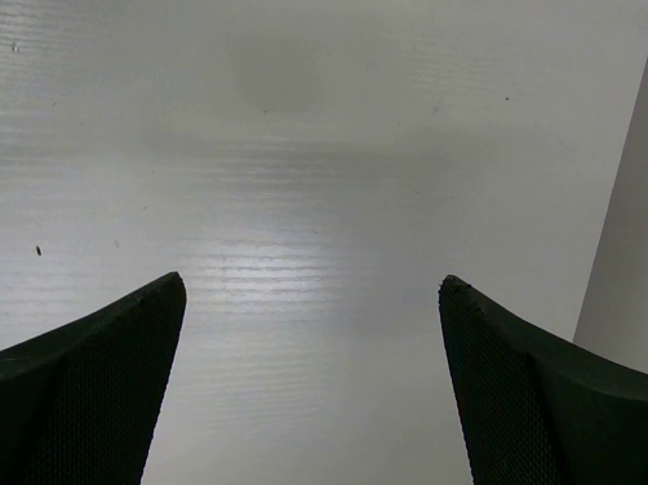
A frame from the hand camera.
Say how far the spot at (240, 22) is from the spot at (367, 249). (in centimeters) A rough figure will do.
That's roughly 11 centimeters.
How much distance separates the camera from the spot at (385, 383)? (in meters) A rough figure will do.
I'd say 0.27 meters.
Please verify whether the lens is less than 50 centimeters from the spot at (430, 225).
Yes.
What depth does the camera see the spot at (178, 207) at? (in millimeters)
Depth: 207 millimeters.
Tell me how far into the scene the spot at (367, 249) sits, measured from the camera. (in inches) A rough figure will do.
Depth: 9 inches.
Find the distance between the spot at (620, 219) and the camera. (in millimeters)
Maybe 288 millimeters.
